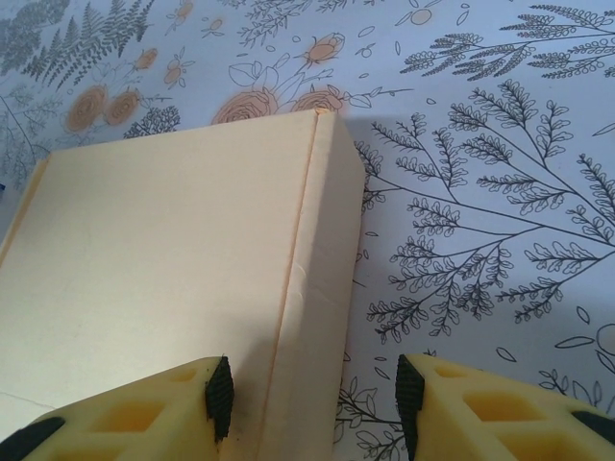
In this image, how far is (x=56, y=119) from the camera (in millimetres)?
278

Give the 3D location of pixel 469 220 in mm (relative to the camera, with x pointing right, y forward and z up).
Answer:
(54, 128, 3)

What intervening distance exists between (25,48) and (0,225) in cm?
22.0

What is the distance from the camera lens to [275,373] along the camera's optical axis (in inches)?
3.69

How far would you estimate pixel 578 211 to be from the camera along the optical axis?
115 mm

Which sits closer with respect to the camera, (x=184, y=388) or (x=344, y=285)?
(x=184, y=388)

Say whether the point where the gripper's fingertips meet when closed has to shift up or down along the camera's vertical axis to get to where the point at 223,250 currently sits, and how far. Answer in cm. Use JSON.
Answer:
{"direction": "up", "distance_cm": 3.0}

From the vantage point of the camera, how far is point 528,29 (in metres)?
0.145

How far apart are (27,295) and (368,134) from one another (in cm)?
14.9

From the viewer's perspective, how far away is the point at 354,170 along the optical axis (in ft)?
0.441

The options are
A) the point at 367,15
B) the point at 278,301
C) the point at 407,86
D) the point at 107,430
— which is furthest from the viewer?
the point at 367,15

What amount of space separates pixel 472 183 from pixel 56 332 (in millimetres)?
154

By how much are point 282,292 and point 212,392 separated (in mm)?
31

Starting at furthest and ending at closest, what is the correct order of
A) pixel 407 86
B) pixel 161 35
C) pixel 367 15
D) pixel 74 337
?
pixel 161 35 → pixel 367 15 → pixel 407 86 → pixel 74 337

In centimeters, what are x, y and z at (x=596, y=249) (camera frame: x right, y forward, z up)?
(8.5, 11.0, -0.6)

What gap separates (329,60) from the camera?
183 mm

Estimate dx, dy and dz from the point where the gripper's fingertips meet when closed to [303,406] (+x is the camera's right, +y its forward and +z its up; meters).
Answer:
(-0.003, 0.005, -0.011)

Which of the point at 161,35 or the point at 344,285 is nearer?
the point at 344,285

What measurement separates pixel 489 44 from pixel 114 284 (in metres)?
0.169

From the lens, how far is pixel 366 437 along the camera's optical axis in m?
0.116

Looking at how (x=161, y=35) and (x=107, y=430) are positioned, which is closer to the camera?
(x=107, y=430)

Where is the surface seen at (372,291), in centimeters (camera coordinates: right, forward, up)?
(2.2, 13.3, -2.2)

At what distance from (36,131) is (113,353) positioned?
253 millimetres

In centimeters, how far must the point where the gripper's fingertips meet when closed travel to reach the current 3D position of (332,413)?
3.4

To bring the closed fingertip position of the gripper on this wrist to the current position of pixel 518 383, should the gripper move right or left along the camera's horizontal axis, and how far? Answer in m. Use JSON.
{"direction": "right", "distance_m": 0.039}

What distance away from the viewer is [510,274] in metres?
0.117

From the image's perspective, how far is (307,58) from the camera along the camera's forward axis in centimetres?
19.0
